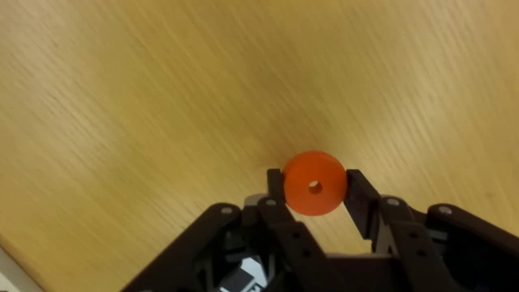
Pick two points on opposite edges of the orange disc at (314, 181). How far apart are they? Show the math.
Physical size ≈ 3.5 cm
Edges: (310, 151), (319, 215)
Apparent size = √((319 − 310)² + (215 − 151)²) = 65 px
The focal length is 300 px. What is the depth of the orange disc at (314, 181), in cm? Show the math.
Distance = focal length × physical size ÷ apparent size = 300 × 3.5 ÷ 65 = 16.2 cm
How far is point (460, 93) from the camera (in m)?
0.183
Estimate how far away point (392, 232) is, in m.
0.098
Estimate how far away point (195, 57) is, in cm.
16.4
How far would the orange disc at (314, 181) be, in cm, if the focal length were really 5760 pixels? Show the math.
Distance = focal length × physical size ÷ apparent size = 5760 × 3.5 ÷ 65 = 310.2 cm
